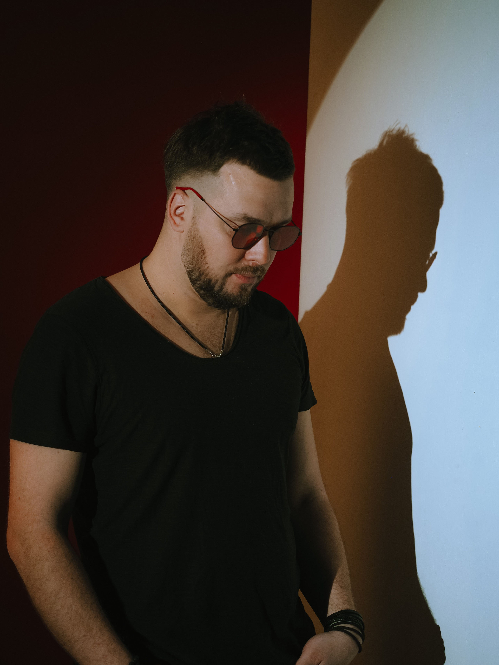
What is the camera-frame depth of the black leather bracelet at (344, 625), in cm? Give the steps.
Opposite edges: (358, 613), (358, 653)
Real size parallel to the image plane ~ 5.8 cm
Size in pixels = 653 - 613 = 40 px
Focal length ~ 1540 px
Distance = focal length * real size / size in pixels = 1540 * 5.8 / 40 = 223.3 cm
